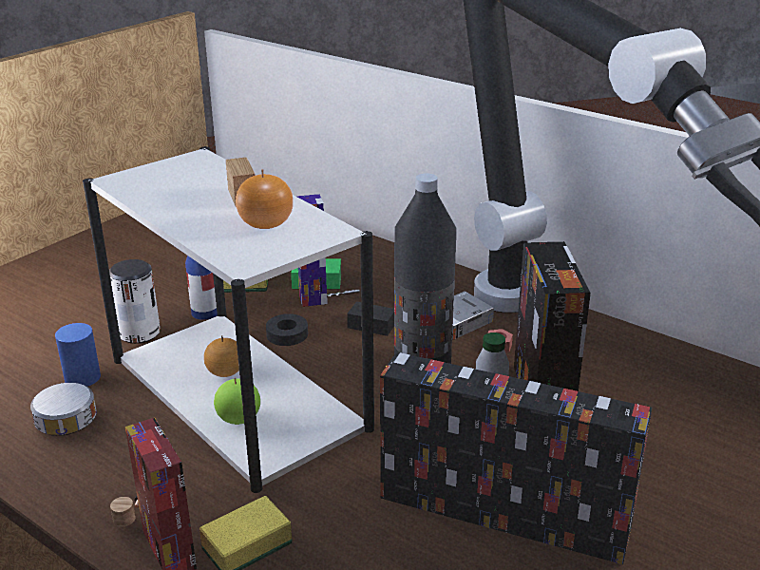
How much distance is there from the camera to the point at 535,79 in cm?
517.8

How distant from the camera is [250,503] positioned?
3.662ft

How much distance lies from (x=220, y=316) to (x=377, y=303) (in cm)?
26.6

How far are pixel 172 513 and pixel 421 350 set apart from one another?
478 millimetres

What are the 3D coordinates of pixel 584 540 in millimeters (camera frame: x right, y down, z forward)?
(238, 296, 1078)

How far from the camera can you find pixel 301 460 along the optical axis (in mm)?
1225

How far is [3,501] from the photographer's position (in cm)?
117.2

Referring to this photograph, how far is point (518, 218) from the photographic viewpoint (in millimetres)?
1491

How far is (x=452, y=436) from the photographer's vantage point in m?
1.080

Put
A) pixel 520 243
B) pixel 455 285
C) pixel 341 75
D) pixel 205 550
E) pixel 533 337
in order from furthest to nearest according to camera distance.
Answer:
pixel 341 75 → pixel 455 285 → pixel 520 243 → pixel 533 337 → pixel 205 550

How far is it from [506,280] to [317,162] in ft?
1.805

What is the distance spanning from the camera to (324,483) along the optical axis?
3.929 feet

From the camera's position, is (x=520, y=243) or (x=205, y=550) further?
(x=520, y=243)

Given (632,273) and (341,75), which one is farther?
(341,75)

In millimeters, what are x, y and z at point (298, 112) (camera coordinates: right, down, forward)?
(-165, -350, 1887)

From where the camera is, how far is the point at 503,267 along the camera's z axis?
1543 mm

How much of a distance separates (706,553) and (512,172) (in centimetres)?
65.5

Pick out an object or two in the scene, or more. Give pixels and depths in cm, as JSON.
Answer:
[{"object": "box", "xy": [512, 454], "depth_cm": 105.9}, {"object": "bottle", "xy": [200, 290], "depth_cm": 152.0}]
